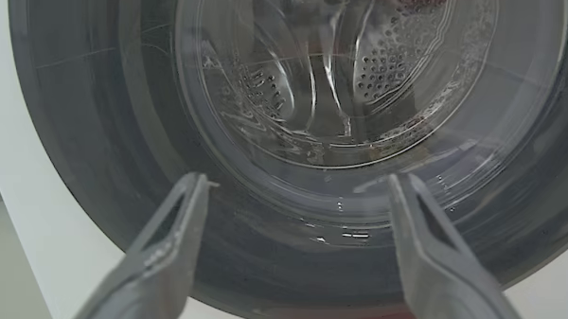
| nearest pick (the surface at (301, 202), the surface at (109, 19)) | the surface at (109, 19) |
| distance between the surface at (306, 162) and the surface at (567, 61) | 23.2cm |
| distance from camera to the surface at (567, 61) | 36.6cm |
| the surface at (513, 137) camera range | 40.6cm |
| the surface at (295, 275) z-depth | 41.0cm |
